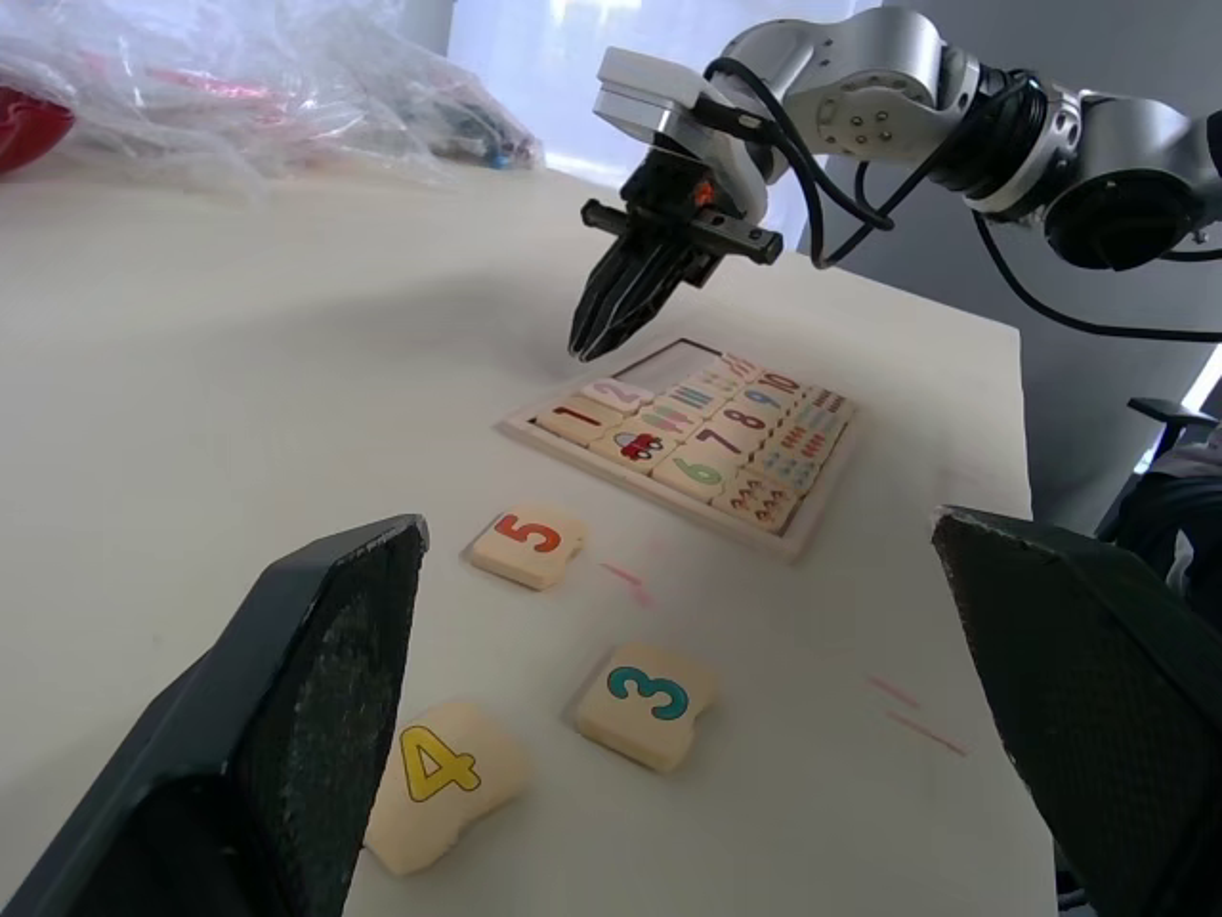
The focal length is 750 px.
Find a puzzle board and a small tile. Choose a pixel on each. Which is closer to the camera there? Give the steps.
Puzzle board: pixel (732, 440), depth ~ 33.7 cm
Small tile: pixel (642, 702), depth ~ 18.6 cm
Comparison: 18.6 < 33.7
Closer to the camera: small tile
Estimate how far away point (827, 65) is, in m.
0.346
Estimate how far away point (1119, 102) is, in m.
0.358
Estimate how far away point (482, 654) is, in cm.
19.1
